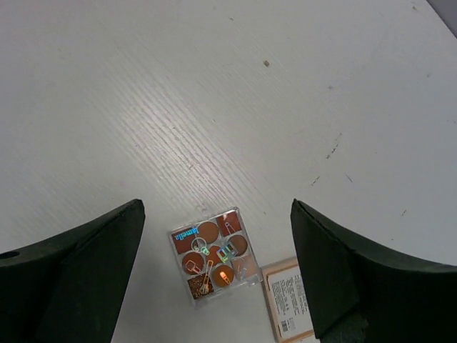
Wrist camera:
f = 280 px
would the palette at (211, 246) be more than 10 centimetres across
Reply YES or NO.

NO.

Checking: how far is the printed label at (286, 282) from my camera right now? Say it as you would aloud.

Twenty-five centimetres.

